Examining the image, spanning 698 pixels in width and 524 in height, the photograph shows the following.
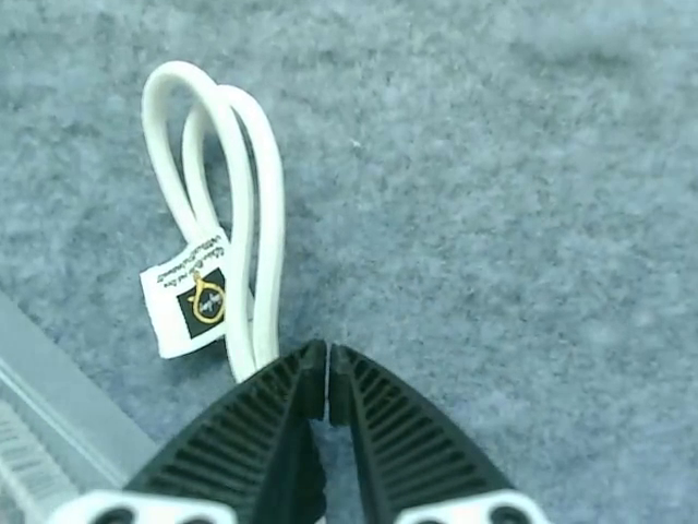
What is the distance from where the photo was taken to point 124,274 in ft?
0.460

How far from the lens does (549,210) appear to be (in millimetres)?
137

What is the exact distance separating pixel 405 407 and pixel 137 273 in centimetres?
8.7

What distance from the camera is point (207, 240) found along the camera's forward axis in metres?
0.135

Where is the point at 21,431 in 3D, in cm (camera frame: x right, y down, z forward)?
(-9.0, 4.5, 13.0)

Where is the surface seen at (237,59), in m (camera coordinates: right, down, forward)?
(-0.037, -0.061, 0.148)

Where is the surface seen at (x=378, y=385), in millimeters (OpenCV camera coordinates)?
(4, 27, 109)

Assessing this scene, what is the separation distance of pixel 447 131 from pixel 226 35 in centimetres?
7.3

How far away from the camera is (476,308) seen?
5.29 inches

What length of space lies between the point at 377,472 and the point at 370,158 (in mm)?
87

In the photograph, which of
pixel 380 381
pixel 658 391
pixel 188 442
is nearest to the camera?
pixel 188 442

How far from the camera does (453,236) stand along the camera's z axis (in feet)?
0.451

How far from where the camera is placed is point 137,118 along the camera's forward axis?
147 millimetres

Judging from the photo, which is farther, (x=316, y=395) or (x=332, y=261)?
(x=332, y=261)

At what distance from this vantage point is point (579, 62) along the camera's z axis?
143 mm

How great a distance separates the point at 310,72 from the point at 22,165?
9.0 cm

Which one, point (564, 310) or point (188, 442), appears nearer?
point (188, 442)

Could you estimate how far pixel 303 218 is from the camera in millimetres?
140

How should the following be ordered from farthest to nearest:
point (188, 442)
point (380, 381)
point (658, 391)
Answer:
point (658, 391), point (380, 381), point (188, 442)

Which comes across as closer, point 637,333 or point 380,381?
point 380,381

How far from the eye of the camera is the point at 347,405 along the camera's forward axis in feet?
0.369

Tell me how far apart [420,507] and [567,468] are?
7.0cm

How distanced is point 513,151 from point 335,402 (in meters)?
0.085
